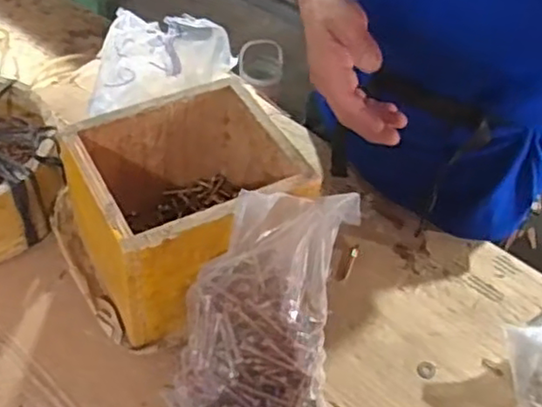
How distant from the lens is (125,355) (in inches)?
26.49

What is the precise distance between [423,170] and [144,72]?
36.0cm

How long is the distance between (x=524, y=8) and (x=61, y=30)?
2.043 meters

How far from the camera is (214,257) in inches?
24.54

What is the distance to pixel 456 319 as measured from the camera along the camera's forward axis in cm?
75.7

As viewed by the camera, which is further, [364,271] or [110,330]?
[364,271]

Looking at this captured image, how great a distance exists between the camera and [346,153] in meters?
0.818

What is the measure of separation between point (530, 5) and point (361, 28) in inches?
5.99

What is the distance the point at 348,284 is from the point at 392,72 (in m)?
0.249

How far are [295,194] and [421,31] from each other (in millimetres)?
212

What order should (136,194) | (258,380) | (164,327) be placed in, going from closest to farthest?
(258,380)
(164,327)
(136,194)

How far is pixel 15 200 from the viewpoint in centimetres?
68.3

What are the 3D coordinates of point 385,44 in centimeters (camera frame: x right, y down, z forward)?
(12.3, -17.1, 69.8)

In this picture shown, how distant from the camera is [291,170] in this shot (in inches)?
25.69

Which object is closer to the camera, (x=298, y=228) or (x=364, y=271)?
(x=298, y=228)

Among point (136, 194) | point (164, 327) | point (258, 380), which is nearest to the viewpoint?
point (258, 380)

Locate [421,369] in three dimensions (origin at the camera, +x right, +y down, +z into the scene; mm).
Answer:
(163, 181, 713)

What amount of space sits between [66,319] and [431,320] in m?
0.413

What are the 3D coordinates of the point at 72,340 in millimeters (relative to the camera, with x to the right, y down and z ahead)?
(-215, 147, 683)

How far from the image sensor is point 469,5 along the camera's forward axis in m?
0.611

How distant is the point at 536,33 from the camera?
1.979 ft

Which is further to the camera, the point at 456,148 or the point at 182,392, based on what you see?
the point at 456,148

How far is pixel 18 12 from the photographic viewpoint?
236.5cm
